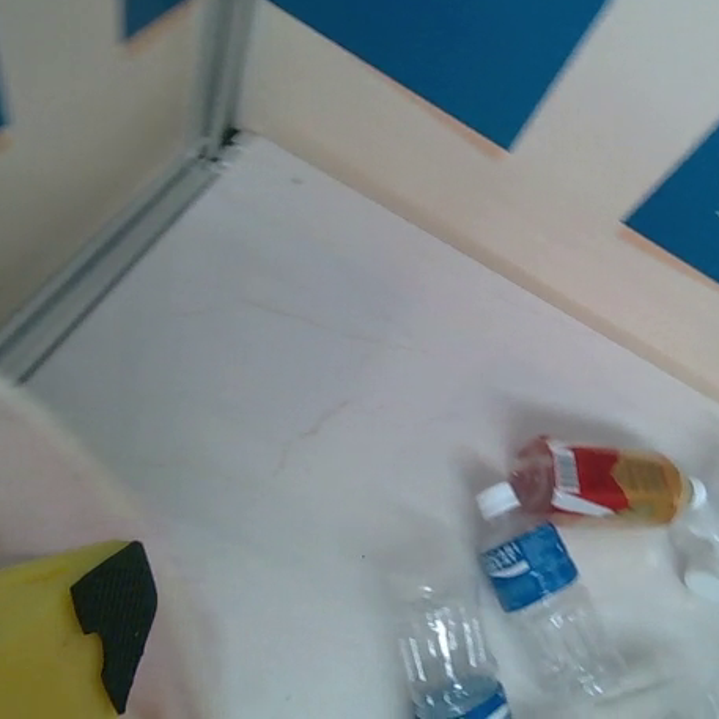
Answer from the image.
Prompt: The white cap at [497, 499] sits toward which compass direction, west or east, if this photo was taken with the camera level and looking south?
Response: west

Prompt: Taking max over x of the image's centre point and the white cap at [497, 499], which would be picked, the object or the centre?
Response: the object

